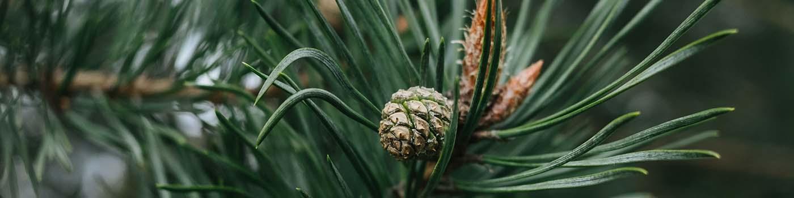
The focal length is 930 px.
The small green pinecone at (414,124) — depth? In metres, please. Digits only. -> 0.203
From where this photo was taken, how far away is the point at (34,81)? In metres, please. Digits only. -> 0.297
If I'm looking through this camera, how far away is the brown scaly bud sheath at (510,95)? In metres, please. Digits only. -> 0.227
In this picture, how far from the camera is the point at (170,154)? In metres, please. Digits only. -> 0.280
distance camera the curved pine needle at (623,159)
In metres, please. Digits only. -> 0.186
